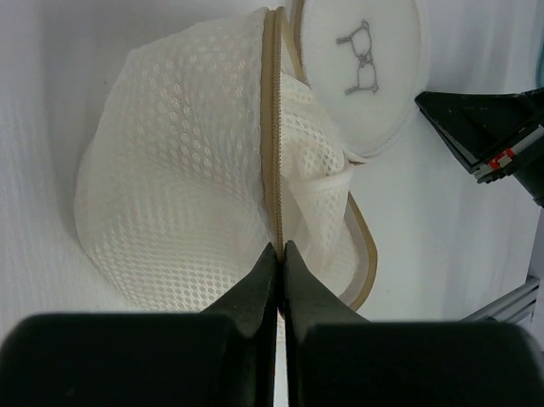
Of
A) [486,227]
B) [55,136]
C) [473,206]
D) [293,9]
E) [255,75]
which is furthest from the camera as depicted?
[486,227]

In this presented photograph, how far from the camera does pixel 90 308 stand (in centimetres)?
20.7

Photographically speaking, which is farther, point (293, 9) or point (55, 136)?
point (293, 9)

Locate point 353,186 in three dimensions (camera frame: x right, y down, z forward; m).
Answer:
(0.069, -0.014, 0.315)

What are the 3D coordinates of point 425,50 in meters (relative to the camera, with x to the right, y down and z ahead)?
(0.141, -0.140, 0.336)

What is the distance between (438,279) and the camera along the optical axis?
0.45m

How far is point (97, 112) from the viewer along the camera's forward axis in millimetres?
188

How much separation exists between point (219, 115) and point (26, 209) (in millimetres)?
114

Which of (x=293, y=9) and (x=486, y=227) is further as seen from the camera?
(x=486, y=227)

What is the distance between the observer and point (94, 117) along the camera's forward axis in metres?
0.19

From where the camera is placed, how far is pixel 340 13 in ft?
0.88

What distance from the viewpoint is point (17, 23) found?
0.16 meters

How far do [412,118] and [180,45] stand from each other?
0.27 metres

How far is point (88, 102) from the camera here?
184 millimetres

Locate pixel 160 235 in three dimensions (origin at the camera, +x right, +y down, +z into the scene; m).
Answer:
(-0.051, 0.015, 0.174)

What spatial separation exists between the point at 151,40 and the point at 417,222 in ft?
1.02

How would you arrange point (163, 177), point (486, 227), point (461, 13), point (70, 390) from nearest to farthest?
point (70, 390)
point (163, 177)
point (461, 13)
point (486, 227)

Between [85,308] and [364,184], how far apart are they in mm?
230

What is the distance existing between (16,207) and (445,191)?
39.2 cm

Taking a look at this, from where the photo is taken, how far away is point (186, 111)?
13.9 cm

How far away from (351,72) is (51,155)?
212mm

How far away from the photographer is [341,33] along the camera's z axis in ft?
0.89

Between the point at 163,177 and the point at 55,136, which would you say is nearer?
the point at 163,177
